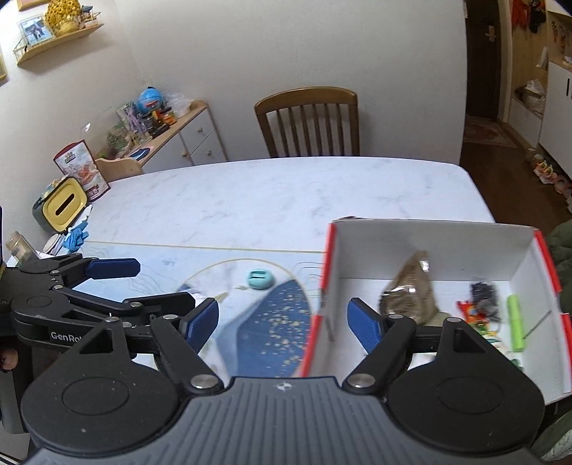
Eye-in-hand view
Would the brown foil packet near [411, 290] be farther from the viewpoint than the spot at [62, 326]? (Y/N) Y.
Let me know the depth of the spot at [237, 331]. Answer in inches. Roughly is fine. Roughly 14 inches.
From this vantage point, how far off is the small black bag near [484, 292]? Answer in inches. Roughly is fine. Roughly 10 inches.
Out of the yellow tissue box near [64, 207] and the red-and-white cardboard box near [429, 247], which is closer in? The red-and-white cardboard box.
